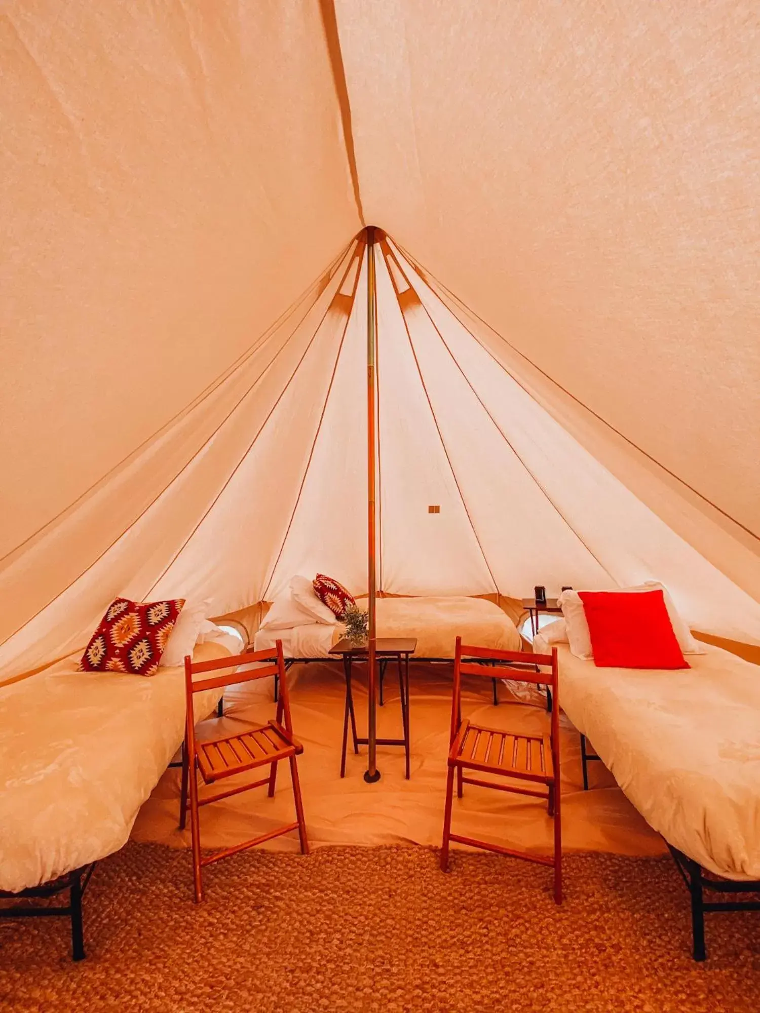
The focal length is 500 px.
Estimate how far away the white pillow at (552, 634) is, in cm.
319.5
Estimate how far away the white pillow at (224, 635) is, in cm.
339.5
